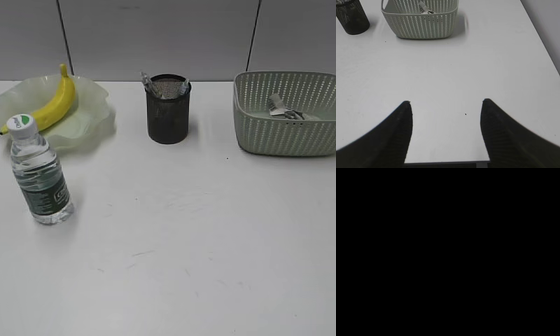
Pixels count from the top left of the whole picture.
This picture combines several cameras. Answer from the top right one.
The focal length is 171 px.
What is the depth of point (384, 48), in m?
0.49
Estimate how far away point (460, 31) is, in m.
0.52
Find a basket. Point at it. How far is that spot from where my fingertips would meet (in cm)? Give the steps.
Where the fingertips would meet: at (446, 113), depth ≈ 12.1 cm
Basket: at (420, 26), depth ≈ 45.8 cm
Ahead = object depth - fingertip depth = 45.8 - 12.1 = 33.7 cm
Right of the fingertips ≈ -7.5 cm
Down from the fingertips ≈ -16.1 cm
Straight-line distance = √(ahead² + right² + down²) = √(33.7² + (-7.5)² + (-16.1)²) = 38.1 cm
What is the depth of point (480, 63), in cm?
43.9
